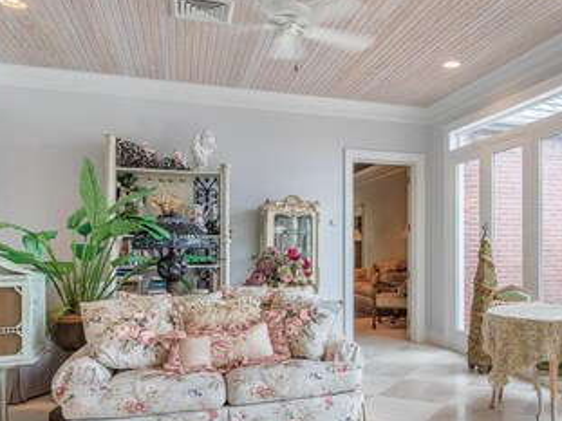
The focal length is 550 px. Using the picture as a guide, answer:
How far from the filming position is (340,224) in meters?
6.46

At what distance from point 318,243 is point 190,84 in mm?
2162

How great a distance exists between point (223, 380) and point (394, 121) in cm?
430

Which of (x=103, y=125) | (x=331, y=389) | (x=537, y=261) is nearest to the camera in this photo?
(x=331, y=389)

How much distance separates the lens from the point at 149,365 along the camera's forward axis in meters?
3.57

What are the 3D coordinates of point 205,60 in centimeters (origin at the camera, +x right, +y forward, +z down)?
(-63, 525, -135)

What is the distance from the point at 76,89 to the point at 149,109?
2.18 ft

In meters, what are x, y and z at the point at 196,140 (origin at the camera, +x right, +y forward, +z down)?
(-0.79, 5.78, -0.69)

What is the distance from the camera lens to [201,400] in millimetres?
3256

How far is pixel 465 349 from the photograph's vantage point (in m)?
5.79

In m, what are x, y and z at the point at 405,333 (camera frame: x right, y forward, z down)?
(1.76, 7.40, 1.72)

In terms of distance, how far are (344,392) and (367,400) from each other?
104cm

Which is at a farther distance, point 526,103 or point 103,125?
point 103,125

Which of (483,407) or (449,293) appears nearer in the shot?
(483,407)

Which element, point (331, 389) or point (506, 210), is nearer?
point (331, 389)

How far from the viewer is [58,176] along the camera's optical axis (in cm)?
589

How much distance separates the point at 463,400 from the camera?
13.7 ft

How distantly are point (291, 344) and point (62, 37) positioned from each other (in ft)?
10.1

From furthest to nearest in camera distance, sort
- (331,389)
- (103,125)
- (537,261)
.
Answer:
(103,125) > (537,261) > (331,389)

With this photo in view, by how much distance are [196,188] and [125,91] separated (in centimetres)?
119

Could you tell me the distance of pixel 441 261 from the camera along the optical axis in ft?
20.7

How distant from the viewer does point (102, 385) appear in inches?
128

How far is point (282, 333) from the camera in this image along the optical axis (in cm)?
377
